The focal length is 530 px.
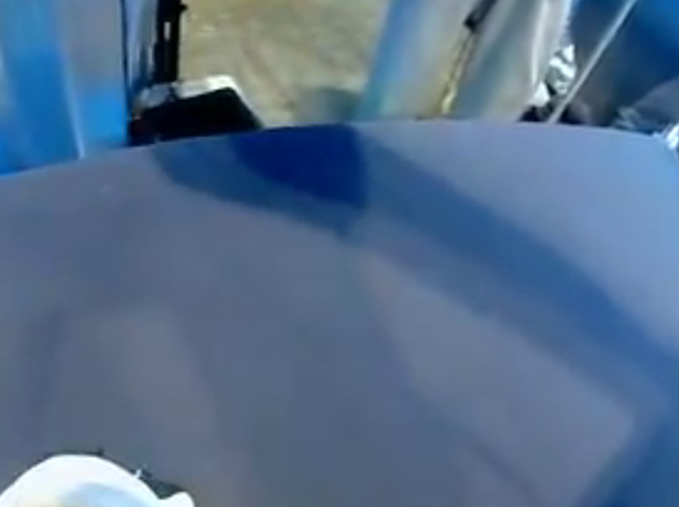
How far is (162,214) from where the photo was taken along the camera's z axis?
32.5 cm

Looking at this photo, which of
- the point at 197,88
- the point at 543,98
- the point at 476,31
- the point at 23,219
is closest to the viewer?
the point at 23,219

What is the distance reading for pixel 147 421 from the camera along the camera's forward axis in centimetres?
24.8

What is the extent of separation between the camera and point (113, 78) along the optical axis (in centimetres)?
64.5

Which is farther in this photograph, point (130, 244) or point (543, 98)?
point (543, 98)

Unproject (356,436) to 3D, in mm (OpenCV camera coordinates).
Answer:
(12, 99, 278)

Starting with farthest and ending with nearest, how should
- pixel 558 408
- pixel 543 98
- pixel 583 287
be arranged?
pixel 543 98
pixel 583 287
pixel 558 408

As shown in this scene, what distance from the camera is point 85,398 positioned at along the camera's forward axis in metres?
0.245

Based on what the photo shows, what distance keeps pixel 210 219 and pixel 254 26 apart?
5.837ft

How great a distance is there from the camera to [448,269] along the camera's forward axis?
367 mm

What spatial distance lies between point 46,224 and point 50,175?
0.045 meters

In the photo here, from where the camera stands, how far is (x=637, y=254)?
0.465 m

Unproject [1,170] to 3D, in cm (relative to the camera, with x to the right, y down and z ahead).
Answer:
(-48.5, -14.9, 66.2)

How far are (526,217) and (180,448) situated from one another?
0.330 metres

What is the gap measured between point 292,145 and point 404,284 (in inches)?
5.30

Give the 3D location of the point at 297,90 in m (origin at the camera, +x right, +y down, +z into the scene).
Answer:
(-0.115, -0.538, 1.677)

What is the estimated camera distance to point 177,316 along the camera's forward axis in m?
0.288

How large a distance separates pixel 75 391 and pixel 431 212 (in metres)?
0.276

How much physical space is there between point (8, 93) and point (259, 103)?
110.5 cm

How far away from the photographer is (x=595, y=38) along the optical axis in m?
1.608

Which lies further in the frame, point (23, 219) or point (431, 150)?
point (431, 150)

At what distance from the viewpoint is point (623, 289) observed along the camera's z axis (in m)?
0.426

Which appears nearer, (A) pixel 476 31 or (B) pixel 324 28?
(A) pixel 476 31
